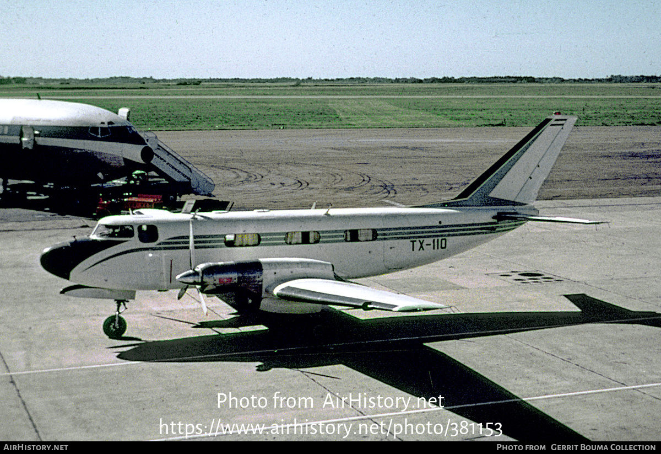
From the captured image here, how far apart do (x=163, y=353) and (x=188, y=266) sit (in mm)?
2668

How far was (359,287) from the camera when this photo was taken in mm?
18484

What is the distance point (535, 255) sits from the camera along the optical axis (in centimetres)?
2962

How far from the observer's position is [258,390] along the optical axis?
1586cm

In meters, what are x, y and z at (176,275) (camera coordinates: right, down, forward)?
(-4.34, 1.37, 19.45)

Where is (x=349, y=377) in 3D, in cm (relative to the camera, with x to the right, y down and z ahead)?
(46, 364, 1670)

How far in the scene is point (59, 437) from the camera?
1347cm

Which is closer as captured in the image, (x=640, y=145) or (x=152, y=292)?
(x=152, y=292)

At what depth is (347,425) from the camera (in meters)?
14.3

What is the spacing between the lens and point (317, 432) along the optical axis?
45.8 feet

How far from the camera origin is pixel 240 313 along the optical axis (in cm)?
2162

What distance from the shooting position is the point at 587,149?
224ft

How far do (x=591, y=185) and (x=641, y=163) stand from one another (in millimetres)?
13279

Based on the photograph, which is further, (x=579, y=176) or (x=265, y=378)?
(x=579, y=176)

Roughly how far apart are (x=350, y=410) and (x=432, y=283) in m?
11.1

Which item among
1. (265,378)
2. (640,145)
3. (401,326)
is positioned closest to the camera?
(265,378)

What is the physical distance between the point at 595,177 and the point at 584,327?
34.5 m

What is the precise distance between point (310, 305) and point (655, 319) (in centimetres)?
1086

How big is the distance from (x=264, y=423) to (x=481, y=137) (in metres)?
68.9

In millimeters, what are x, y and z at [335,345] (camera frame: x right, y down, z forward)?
(143, 3243, 18891)

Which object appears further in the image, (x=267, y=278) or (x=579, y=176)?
(x=579, y=176)

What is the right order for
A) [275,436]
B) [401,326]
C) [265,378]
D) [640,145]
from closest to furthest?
1. [275,436]
2. [265,378]
3. [401,326]
4. [640,145]

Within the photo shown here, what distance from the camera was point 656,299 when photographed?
23328 millimetres
